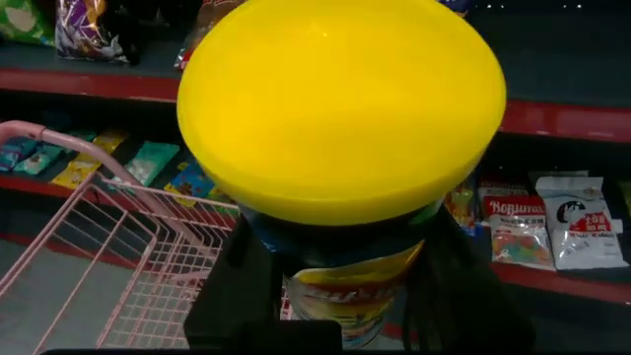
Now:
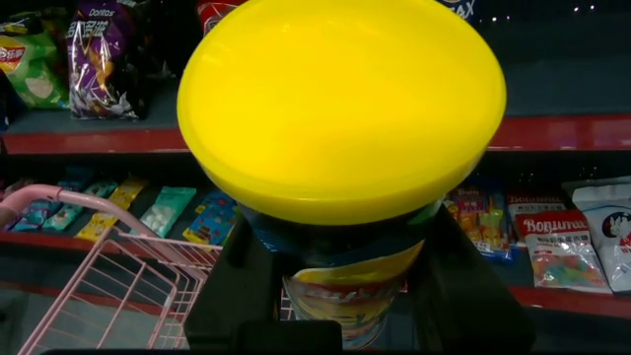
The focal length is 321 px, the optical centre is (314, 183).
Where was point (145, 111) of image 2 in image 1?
[137, 57]
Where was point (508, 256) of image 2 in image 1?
[472, 233]
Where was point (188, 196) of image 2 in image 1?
[171, 153]
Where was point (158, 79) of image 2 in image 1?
[151, 26]
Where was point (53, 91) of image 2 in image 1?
[36, 25]
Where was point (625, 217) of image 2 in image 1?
[577, 206]
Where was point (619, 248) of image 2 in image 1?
[568, 233]
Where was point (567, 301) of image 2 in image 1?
[518, 275]
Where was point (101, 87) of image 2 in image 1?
[91, 26]
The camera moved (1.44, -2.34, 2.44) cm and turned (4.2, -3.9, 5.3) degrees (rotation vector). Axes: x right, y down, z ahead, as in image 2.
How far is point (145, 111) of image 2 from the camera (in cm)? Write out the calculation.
Match in image 1: (137, 57)
Lens distortion: small
Corrected for the turn = (137, 57) rotated by (-4.2, 3.9, -5.3) degrees = (159, 102)
Disparity in x = 159 - 145 = 14 px
Pixels from centre = 159 - 314 = -155 px
Depth = (focal length * move right - pixels from centre * move ahead) / disparity = (321 * 1.44 - (-155) * 2.44) / 14 = (462.24 - (-378.2)) / 14 = 840.44 / 14 = 60.0 cm
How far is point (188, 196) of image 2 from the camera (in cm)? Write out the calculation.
Match in image 1: (171, 153)
Lens distortion: small
Corrected for the turn = (171, 153) rotated by (-4.2, 3.9, -5.3) degrees = (196, 189)
Disparity in x = 196 - 188 = 8 px, too small to triangulate
Estimated depth ≈ 96.7 cm
